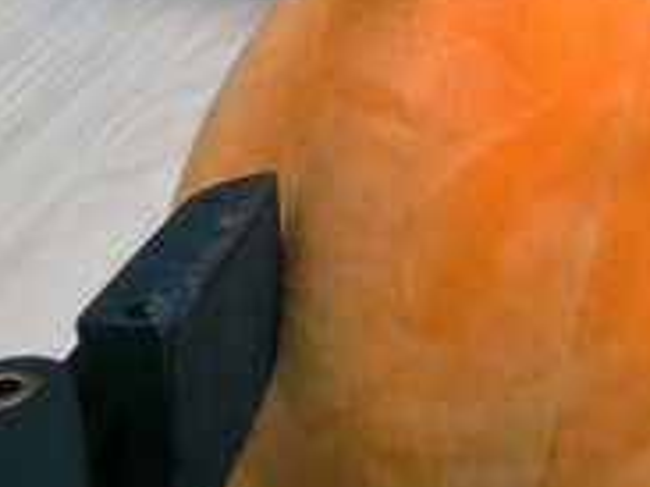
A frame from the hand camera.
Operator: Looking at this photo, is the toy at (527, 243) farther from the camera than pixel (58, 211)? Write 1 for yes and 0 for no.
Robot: 0
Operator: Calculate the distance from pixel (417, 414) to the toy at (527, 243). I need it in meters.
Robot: 0.020m.
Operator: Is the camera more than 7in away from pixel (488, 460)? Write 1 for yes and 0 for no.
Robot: 0
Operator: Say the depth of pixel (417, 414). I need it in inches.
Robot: 3.1in.
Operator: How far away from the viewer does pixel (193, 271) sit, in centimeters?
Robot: 7.2cm.
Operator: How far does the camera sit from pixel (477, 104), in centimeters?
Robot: 7.7cm.
